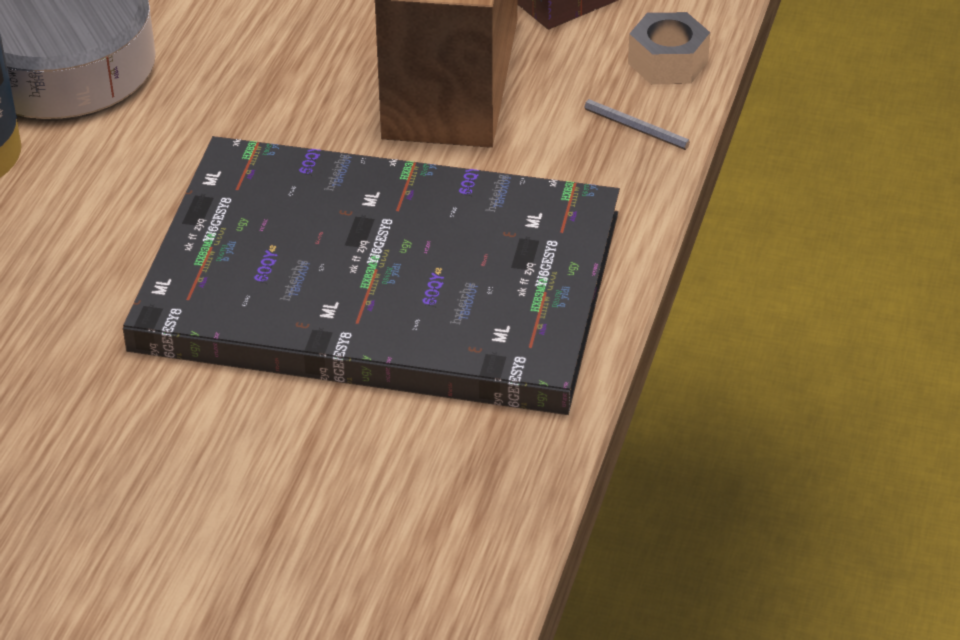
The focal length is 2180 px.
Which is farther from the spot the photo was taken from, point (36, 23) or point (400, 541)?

Point (36, 23)

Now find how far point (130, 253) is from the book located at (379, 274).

110 millimeters

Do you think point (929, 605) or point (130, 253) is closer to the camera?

Point (130, 253)

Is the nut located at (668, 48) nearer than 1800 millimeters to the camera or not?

Yes

